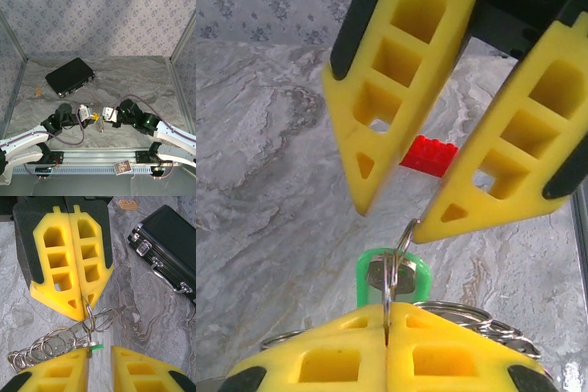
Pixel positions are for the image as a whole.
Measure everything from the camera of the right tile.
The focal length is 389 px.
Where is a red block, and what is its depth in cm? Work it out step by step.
Position in the image: (429, 153)
Endpoints: (424, 172), (435, 139)
Span in pixels = √((435 − 424)² + (172 − 139)²) = 35 px
Real span ≈ 3.6 cm
Distance = focal length × real span ÷ span in pixels = 389 × 3.6 ÷ 35 = 40.0 cm
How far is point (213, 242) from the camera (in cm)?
34.7
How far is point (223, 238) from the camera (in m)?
0.349
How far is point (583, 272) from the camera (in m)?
0.307
